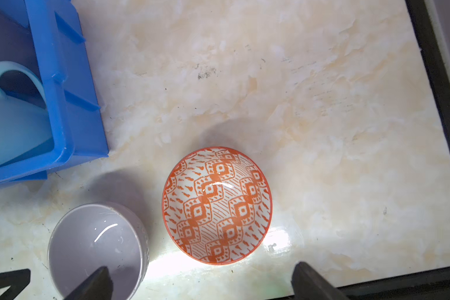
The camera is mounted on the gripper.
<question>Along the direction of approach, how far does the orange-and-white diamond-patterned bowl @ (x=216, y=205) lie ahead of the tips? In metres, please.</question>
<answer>Estimated 0.144 m.</answer>
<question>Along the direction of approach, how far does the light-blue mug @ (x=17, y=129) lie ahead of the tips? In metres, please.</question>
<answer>Estimated 0.139 m.</answer>
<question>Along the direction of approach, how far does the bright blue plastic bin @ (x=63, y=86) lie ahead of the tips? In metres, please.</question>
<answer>Estimated 0.163 m.</answer>
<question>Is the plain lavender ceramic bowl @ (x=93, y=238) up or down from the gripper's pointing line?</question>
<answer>In the gripper frame, pointing straight at the plain lavender ceramic bowl @ (x=93, y=238) requires the gripper to move down.</answer>
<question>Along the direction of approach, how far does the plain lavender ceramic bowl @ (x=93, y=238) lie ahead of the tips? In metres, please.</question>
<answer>Estimated 0.147 m.</answer>
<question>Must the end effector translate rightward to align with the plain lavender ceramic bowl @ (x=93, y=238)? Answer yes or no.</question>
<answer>no</answer>
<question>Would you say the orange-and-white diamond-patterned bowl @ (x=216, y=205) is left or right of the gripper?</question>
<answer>Going by the photo, right.</answer>
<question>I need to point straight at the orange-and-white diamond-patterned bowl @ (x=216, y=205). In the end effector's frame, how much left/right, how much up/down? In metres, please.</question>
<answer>Move 0.020 m to the right and 0.074 m down.</answer>
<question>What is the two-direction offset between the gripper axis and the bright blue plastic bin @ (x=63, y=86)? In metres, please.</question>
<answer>In the gripper's frame, pointing the fingers straight at the bright blue plastic bin @ (x=63, y=86) calls for a shift of 0.147 m to the left and 0.061 m up.</answer>
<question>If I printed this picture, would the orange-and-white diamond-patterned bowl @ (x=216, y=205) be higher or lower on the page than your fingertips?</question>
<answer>In the picture, the orange-and-white diamond-patterned bowl @ (x=216, y=205) appears higher than the fingertips.</answer>
